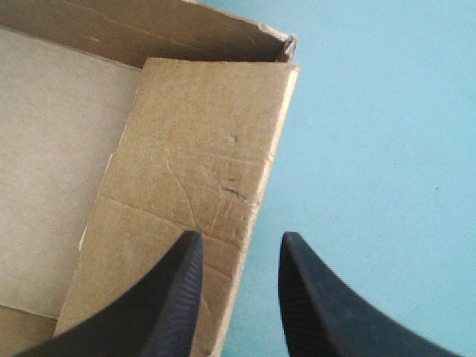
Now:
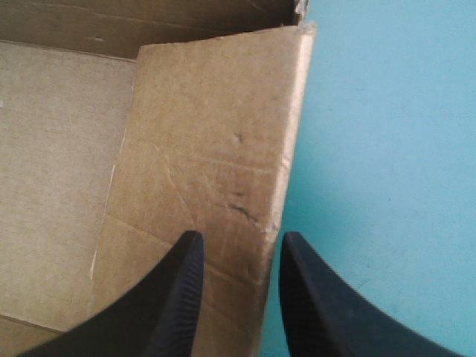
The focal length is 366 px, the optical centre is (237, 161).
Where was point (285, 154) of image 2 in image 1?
[271, 152]
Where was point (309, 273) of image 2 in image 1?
on the gripper
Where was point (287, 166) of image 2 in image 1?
[271, 161]
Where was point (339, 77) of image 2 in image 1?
[291, 106]
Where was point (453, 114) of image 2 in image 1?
[368, 147]
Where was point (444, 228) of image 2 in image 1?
[354, 231]
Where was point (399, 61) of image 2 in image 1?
[335, 101]
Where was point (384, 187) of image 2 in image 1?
[315, 196]
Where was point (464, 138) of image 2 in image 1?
[374, 165]
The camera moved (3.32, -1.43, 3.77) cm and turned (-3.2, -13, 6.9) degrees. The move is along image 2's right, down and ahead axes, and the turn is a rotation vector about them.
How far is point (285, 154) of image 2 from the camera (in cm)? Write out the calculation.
Match in image 1: (271, 152)
Lens distortion: small
With the camera's turn undone = (271, 152) rotated by (3.2, 13, -6.9) degrees = (355, 121)
Parallax in x = 355 - 285 = 70 px
Pixels from centre = 355 - 237 = 118 px
Depth = (focal length * move right - pixels from centre * move ahead) / parallax = (366 * 3.32 - 118 * 3.77) / 70 = (1215.12 - 444.86) / 70 = 770.26 / 70 = 11.0 cm
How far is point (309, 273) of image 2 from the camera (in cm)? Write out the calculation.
Match in image 1: it moves with the camera, so can't triangulate
Depth by eye ≈ 9.1 cm
